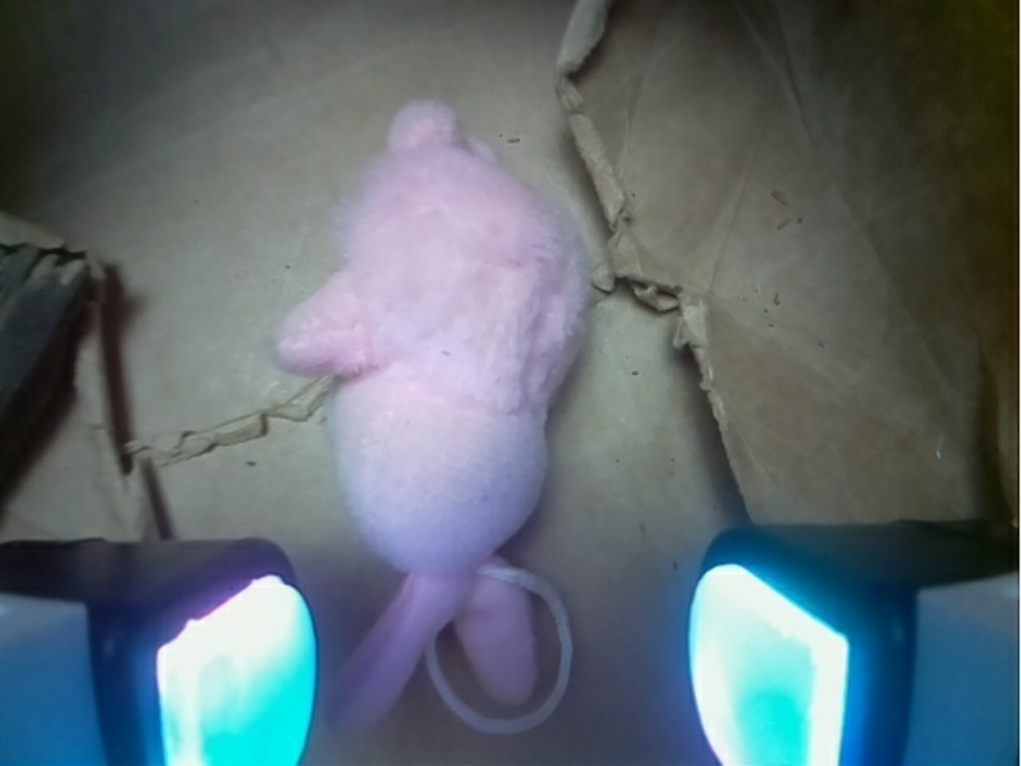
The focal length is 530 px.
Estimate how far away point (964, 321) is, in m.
0.099
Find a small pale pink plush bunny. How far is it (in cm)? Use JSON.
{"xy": [449, 323], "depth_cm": 7.0}
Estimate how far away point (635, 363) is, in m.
0.104
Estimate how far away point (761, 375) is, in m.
0.100
